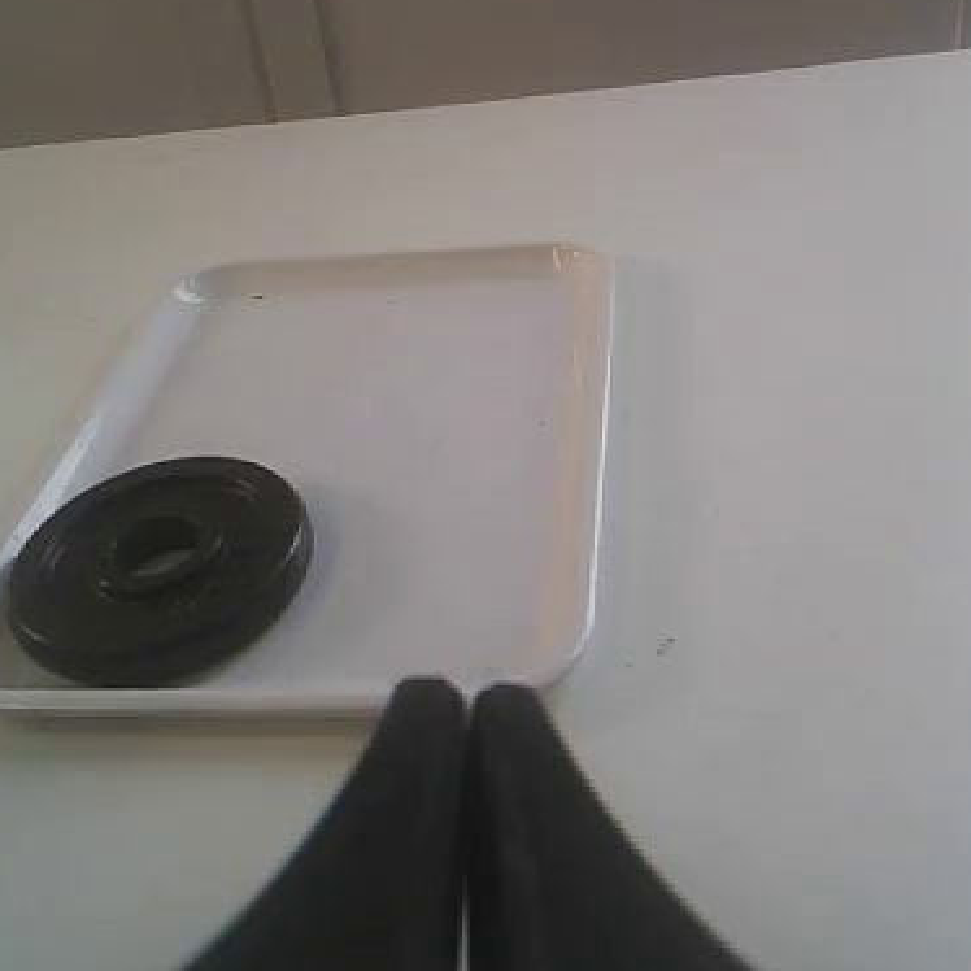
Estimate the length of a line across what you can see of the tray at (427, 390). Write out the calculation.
Actual size ≈ 19.9 cm
Opposite edges: (42, 479), (601, 479)
Apparent size = 601 − 42 = 559 px
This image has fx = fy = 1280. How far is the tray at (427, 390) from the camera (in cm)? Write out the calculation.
Depth = focal length × actual size ÷ apparent size = 1280 × 19.9 ÷ 559 = 45.6 cm
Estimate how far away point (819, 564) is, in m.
0.367
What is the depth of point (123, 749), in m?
0.353
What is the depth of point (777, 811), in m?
0.303
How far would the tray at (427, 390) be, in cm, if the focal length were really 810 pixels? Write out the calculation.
Depth = focal length × actual size ÷ apparent size = 810 × 19.9 ÷ 559 = 28.8 cm
